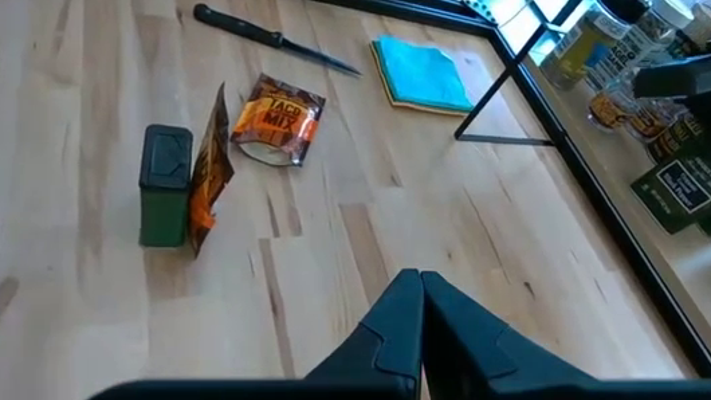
Operator: please estimate depth for the surface at x=447, y=328
Answer in a sentence.
Robot: I'd say 74 millimeters.
Operator: depth from camera for the surface at x=484, y=196
Tell me briefly.
Robot: 541 millimeters from the camera.
Operator: For the surface at x=474, y=114 and the surface at x=144, y=294, how much farther from the camera is the first? Tell me briefly.
Robot: About 226 millimeters.
Operator: Estimate how far from the lens the surface at x=327, y=344 is. Tell me briefly.
Robot: Maybe 358 millimeters.
Operator: Roughly how far is the surface at x=484, y=196 from the surface at x=655, y=293 in the actual scene? Tell me briefly.
Robot: Straight line: 263 millimeters.
Operator: If I'm looking through this camera, how far away is the surface at x=655, y=293? Answer in a sentence.
Robot: The surface at x=655, y=293 sits about 544 millimeters away.
Operator: What distance is there between the surface at x=286, y=207 and the surface at x=474, y=114? Tell me briefly.
Robot: ~281 millimeters
Operator: Estimate the real-world distance between the surface at x=327, y=344 and the surface at x=447, y=328. Answer in a sentence.
Robot: My estimate is 303 millimeters.
